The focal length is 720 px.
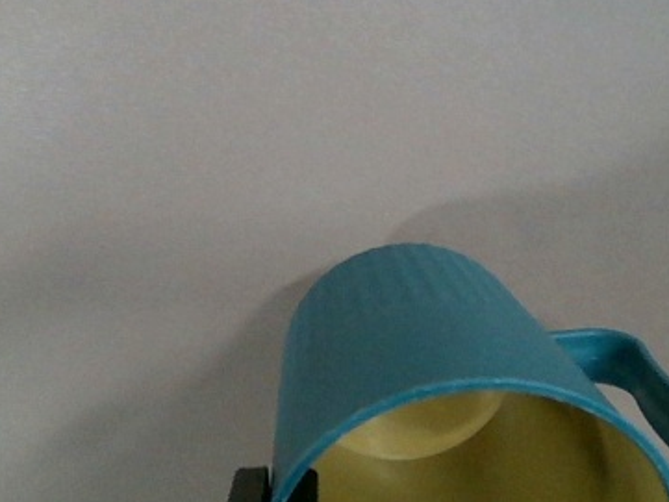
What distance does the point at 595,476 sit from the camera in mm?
172

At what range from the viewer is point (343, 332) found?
0.553ft

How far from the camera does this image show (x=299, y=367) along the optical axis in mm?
174

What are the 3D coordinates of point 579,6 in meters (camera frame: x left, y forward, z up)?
(-0.080, 0.235, 0.081)

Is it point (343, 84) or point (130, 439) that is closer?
point (343, 84)

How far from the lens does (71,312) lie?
26.6cm

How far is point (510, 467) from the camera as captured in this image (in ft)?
0.679

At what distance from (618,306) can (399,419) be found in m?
0.093

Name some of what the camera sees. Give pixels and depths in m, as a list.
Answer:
- dark teal cup (432, 334): 0.150 m

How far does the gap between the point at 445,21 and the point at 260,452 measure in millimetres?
171

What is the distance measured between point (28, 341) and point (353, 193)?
135 millimetres

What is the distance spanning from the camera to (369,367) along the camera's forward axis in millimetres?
142

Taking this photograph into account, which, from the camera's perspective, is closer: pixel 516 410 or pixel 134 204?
pixel 516 410

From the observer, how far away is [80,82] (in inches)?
9.61

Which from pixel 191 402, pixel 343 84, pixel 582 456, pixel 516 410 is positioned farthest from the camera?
pixel 191 402

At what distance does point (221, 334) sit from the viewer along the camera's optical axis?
10.48 inches

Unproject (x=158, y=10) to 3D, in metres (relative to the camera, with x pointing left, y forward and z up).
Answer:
(0.059, 0.237, 0.081)

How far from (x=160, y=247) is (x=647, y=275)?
0.176 metres
